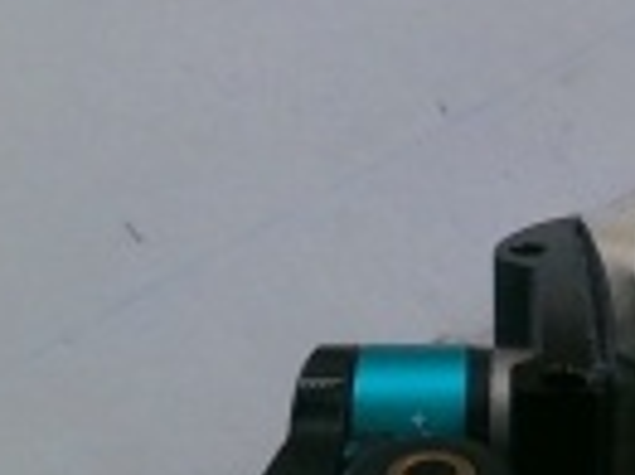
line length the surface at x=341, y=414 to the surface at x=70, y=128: 13.6 cm
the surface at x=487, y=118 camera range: 21.3 cm
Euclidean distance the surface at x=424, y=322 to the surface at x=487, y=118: 5.3 cm
